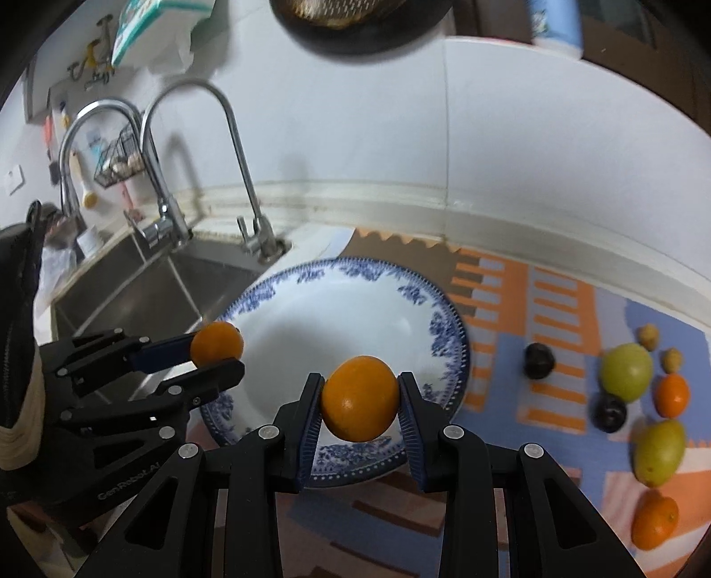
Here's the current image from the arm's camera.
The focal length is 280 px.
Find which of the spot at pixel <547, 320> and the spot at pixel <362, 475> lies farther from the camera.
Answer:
Given the spot at pixel <547, 320> and the spot at pixel <362, 475>, the farther one from the lens is the spot at pixel <547, 320>.
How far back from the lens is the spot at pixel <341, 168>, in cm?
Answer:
Measured from the camera, the spot at pixel <341, 168> is 34.1 cm away.
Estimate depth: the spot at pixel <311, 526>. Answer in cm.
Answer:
Along the camera's viewing axis, the spot at pixel <311, 526> is 11.2 cm out.
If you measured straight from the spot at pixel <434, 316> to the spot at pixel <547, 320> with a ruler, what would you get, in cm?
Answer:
The spot at pixel <434, 316> and the spot at pixel <547, 320> are 11.2 cm apart.
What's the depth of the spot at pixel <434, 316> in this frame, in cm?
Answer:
From the lens, the spot at pixel <434, 316> is about 21.4 cm away.
